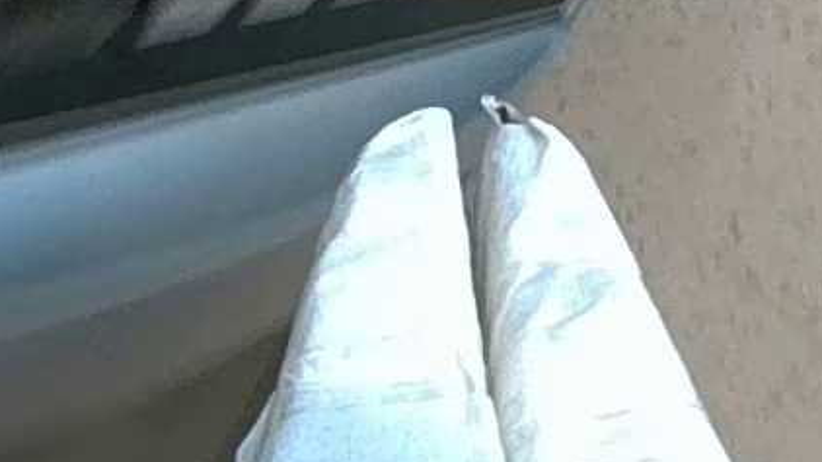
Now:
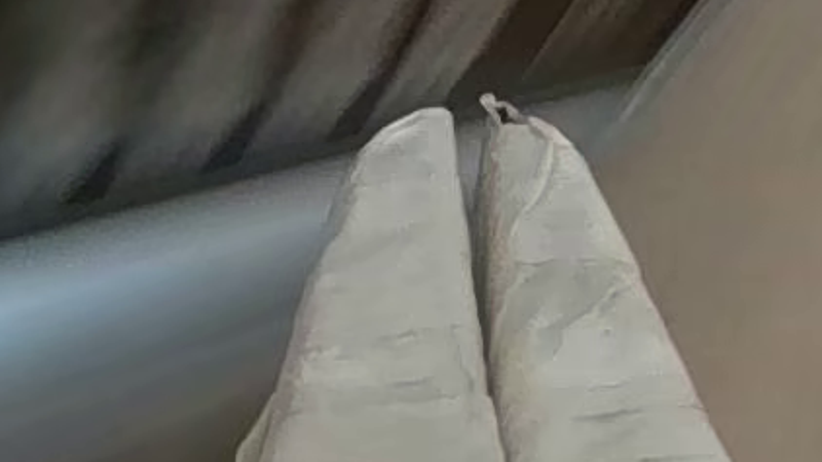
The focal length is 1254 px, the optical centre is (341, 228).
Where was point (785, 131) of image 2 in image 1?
[644, 22]
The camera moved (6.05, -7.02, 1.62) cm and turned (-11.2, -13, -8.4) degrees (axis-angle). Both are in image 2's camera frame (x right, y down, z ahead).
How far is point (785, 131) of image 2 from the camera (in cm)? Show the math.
Same point in image 1: (644, 22)
Lens distortion: small
With the camera's turn undone = (644, 22) rotated by (11.2, 13, 8.4) degrees = (1046, -196)
Parallax in y = -196 - 131 = -327 px
Pixels from centre = -196 - 228 = -424 px
Depth = (focal length * move down - pixels from centre * move ahead) / parallax = (1254 * (-7.02) - (-424) * 1.62) / (-327) = (-8803.08 - (-686.88)) / (-327) = -8116.2 / (-327) = 24.8 cm
